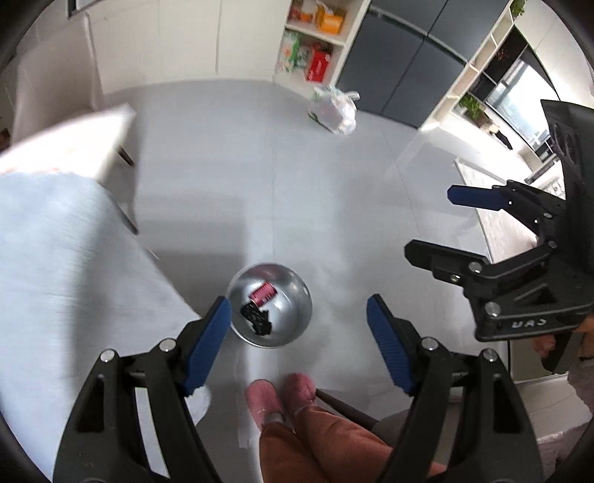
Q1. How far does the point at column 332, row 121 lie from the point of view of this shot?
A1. Looks like 119.5 centimetres.

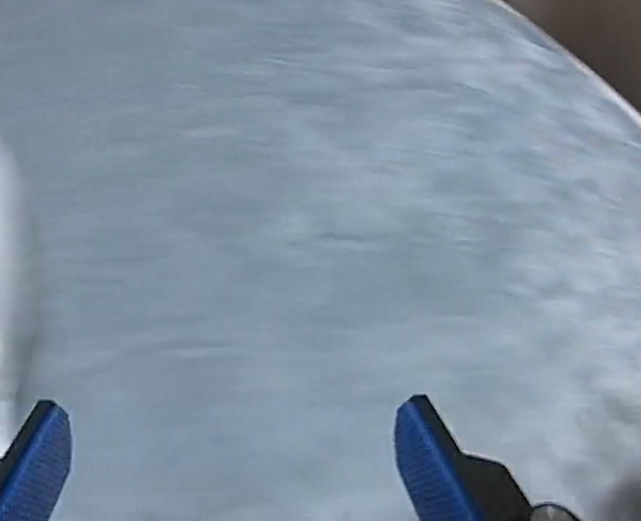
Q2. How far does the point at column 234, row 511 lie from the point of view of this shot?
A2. Looks like 21.6 centimetres.

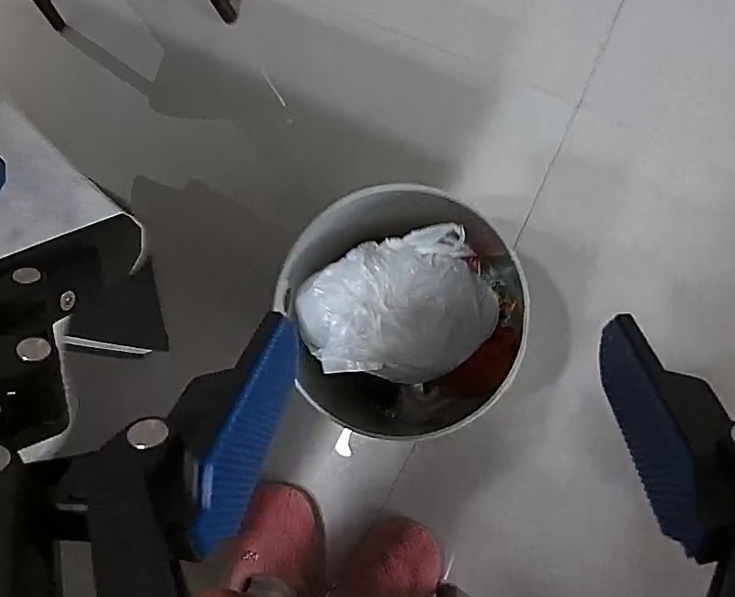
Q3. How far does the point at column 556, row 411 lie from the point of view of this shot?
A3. Looks like 68.8 centimetres.

